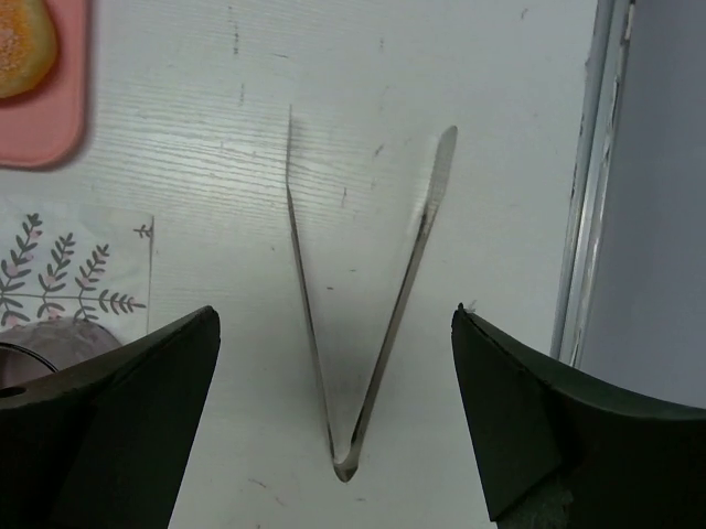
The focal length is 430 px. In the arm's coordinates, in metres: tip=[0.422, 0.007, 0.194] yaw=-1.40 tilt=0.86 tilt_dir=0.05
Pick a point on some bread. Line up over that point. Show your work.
Bread: pixel (28, 35)
Where the gripper would land: (310, 283)
Gap right in the image ≈ -0.173 m
Gap up in the image ≈ 0.152 m
Image right, in the arm's axes = (cos(yaw), sin(yaw)) = (cos(-1.40), sin(-1.40)) = (0.170, -0.985)
Image up, in the arm's axes = (-sin(yaw), cos(yaw)) = (0.985, 0.170)
Move = gap right × image right + gap up × image up = -0.173 × (0.170, -0.985) + 0.152 × (0.985, 0.170) = (0.120, 0.196) m
Target = tip + move = (0.422, 0.007) + (0.120, 0.196) = (0.542, 0.203) m
Distance to move = √(0.120² + 0.196²) = 0.230 m
Already lined up (within 0.02 m)? 0.230 ≥ 0.02, so no
